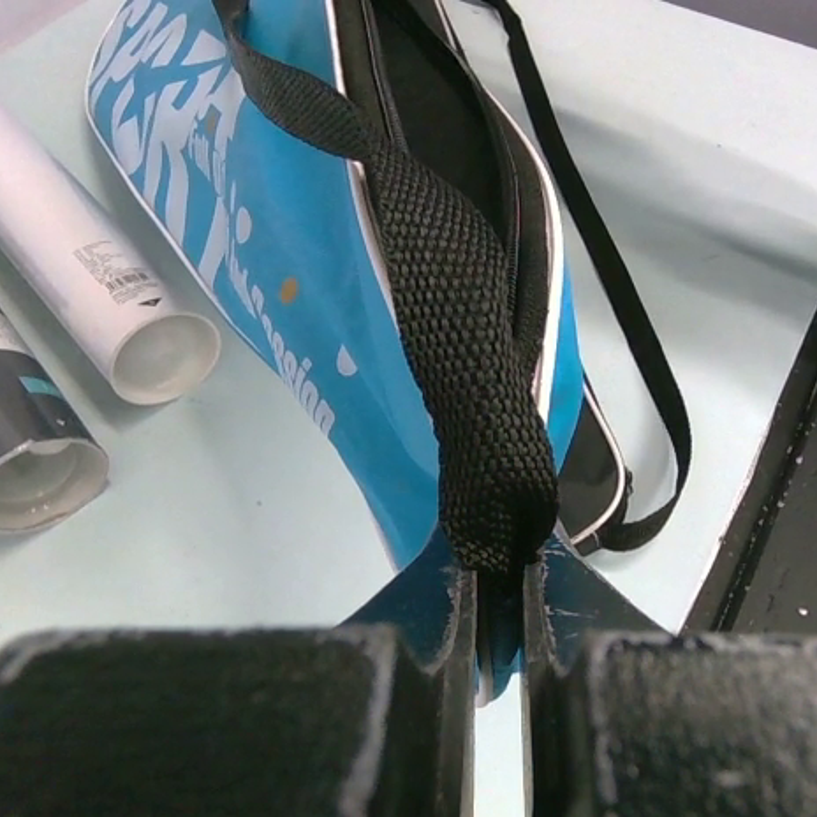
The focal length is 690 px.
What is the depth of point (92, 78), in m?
0.496
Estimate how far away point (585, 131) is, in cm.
54.9
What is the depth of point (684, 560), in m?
0.377
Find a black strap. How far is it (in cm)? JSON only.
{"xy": [622, 536], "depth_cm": 35.3}
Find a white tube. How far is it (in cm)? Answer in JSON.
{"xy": [152, 351], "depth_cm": 38.8}
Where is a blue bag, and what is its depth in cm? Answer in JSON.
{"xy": [430, 370], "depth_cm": 10.5}
